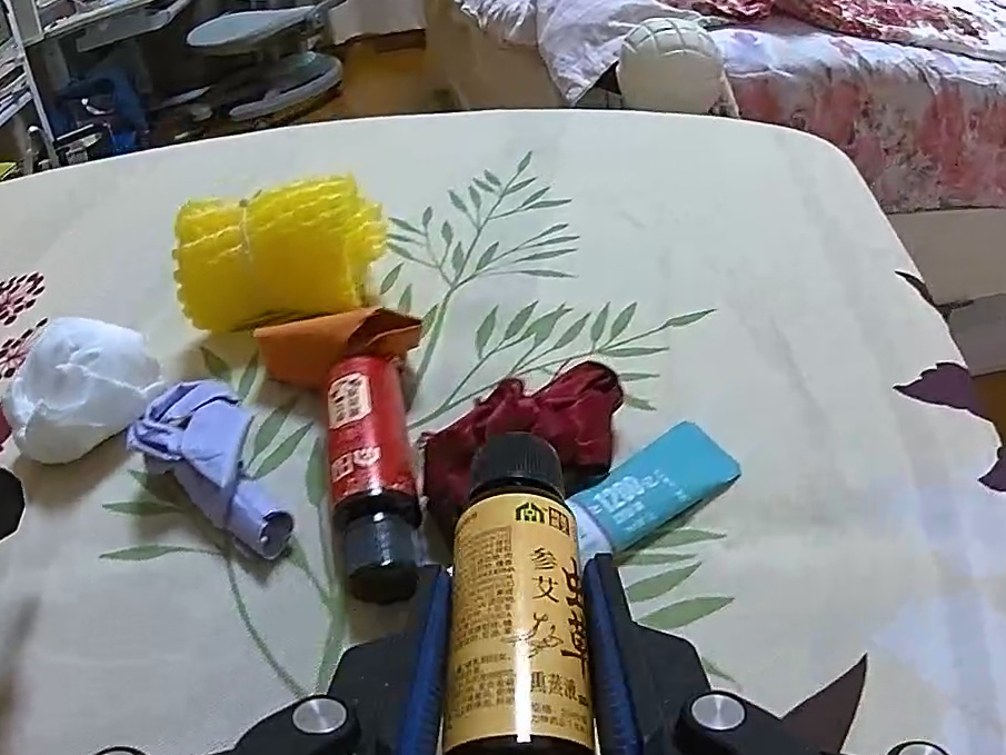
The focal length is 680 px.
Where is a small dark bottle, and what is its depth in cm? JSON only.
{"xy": [520, 679], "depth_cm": 9.3}
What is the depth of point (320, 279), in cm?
22.2
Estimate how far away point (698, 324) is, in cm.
23.2
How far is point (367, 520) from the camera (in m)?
0.159
